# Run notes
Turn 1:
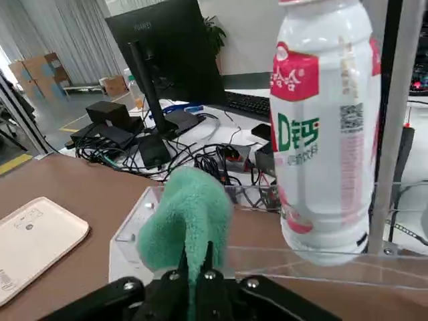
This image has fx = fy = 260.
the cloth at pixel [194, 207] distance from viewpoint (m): 0.146
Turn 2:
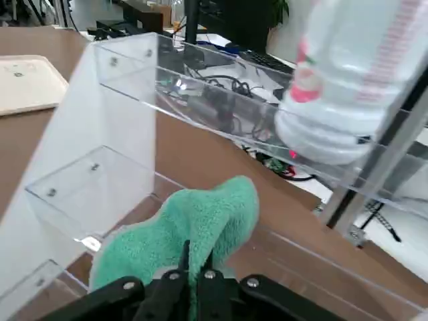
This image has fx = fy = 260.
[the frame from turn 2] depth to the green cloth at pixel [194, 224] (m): 0.140
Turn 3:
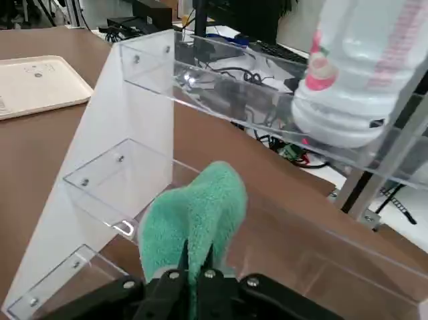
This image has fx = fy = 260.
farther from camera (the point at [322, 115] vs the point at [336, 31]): point at [322, 115]
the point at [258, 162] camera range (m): 0.452
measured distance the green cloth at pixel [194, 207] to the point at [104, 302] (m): 0.067
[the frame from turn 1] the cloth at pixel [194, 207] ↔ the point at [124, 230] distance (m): 0.126
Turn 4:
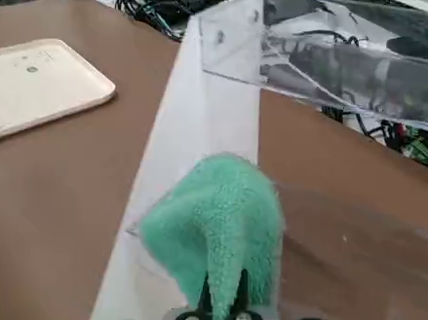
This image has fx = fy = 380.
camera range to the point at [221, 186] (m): 0.157
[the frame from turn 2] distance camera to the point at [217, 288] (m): 0.096
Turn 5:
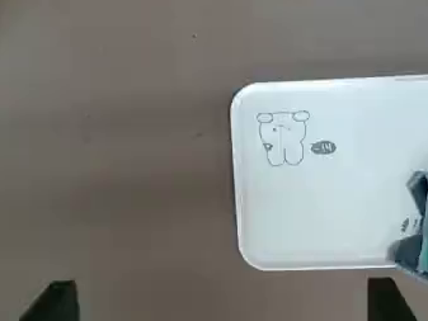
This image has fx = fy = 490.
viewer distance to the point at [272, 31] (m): 0.535
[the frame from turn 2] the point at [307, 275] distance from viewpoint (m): 0.309
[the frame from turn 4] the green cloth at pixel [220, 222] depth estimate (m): 0.146
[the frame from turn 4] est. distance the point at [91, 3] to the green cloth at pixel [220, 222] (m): 0.976
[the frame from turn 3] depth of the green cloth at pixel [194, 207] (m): 0.147
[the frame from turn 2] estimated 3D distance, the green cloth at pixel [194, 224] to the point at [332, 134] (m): 0.096
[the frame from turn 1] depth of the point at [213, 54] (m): 0.708
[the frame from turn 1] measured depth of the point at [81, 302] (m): 0.092
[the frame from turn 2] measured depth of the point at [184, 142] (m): 0.492
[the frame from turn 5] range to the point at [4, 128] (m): 0.601
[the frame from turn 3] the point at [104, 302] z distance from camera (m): 0.091
